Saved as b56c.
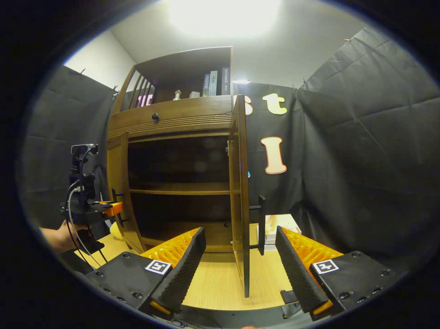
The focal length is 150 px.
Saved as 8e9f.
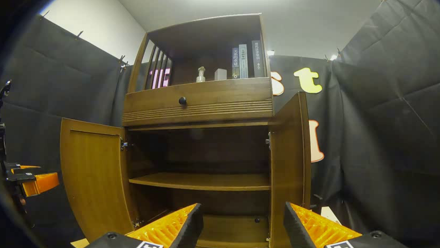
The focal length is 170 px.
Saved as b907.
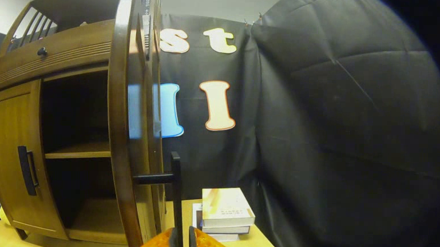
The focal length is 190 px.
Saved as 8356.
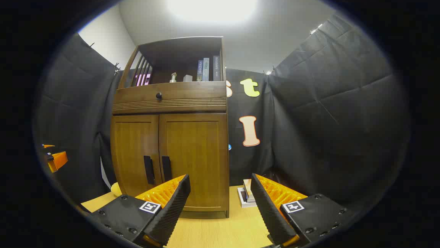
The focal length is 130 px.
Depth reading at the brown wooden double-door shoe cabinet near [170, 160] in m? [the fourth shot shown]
0.441

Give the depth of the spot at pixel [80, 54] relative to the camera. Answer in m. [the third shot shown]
0.305

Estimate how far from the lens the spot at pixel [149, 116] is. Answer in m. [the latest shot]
0.447

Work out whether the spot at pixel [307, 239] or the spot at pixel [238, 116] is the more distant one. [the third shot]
spot at pixel [238, 116]

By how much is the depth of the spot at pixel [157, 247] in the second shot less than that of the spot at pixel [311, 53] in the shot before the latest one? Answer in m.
0.611

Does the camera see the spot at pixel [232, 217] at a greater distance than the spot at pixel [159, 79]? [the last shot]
No

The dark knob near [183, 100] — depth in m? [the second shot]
0.540

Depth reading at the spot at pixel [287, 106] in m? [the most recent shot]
0.945

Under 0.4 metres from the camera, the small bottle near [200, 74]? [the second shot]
No

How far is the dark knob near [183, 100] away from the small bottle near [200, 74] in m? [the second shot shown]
0.370

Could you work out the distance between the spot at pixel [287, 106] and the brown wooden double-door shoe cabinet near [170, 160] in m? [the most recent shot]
0.991

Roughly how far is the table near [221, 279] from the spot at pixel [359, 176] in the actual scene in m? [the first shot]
0.805

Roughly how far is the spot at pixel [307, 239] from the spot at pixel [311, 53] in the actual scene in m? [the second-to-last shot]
0.877

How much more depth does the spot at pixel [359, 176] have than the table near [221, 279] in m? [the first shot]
0.065

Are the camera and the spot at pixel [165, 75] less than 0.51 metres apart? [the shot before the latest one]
No

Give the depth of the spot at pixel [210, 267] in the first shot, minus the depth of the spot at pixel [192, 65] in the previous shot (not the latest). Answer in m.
-0.549

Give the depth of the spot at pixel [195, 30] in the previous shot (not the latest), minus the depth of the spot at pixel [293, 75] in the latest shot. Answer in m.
0.280

